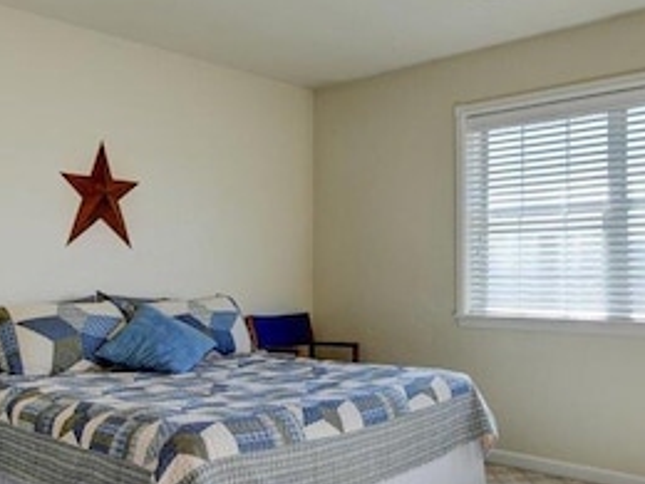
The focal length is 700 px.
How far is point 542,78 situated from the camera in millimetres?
3991

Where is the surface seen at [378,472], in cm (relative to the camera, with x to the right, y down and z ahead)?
(23, 93, 276)

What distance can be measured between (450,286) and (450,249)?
0.79ft

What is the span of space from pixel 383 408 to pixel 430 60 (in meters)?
2.60

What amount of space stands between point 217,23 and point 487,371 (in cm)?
256

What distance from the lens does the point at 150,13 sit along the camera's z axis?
408cm

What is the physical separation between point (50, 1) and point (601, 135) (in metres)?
2.98

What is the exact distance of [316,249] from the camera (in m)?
5.42

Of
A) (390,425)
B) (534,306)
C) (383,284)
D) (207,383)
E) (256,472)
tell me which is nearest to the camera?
(256,472)

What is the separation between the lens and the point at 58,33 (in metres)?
4.33

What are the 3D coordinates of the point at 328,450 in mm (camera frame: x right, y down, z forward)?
(37, 779, 2600)

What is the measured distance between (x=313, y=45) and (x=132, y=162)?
4.31 feet

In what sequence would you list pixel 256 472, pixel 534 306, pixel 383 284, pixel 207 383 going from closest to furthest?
pixel 256 472 → pixel 207 383 → pixel 534 306 → pixel 383 284

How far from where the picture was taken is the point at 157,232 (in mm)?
4657

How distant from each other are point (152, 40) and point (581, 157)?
266cm

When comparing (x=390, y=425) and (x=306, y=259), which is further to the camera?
(x=306, y=259)

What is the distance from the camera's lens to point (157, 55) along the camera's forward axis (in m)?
4.72

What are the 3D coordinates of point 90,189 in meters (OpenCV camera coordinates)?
(-1.29, -0.29, 4.40)

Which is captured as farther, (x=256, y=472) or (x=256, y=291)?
(x=256, y=291)

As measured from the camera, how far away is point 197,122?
4.87 metres

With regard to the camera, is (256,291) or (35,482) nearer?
(35,482)

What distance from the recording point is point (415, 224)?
185 inches

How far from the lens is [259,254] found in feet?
16.9
